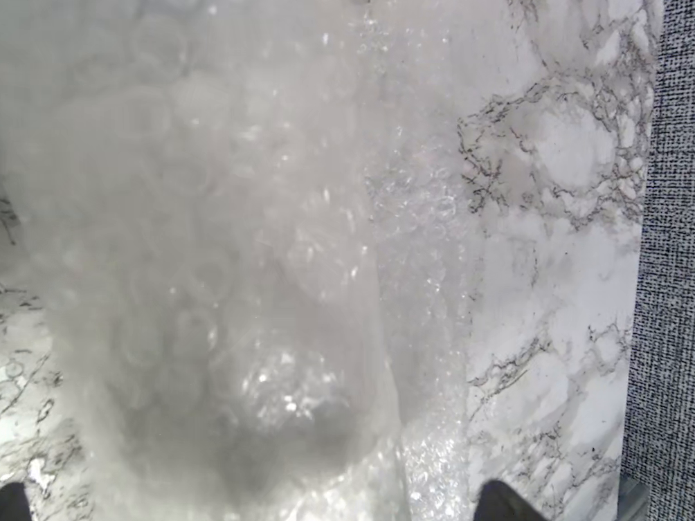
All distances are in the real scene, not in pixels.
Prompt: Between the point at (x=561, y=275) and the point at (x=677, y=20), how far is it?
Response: 27.7 centimeters.

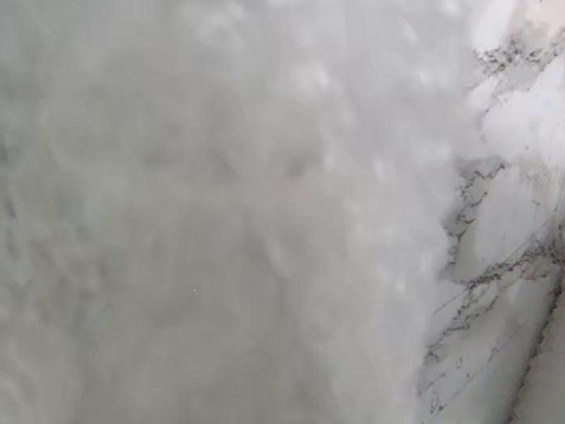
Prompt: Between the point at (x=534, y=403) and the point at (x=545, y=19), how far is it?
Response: 17.9 centimeters.

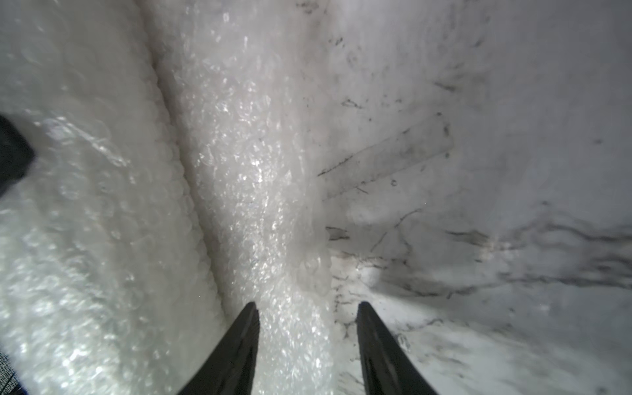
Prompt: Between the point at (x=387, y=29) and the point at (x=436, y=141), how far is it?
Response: 3.9 centimeters.

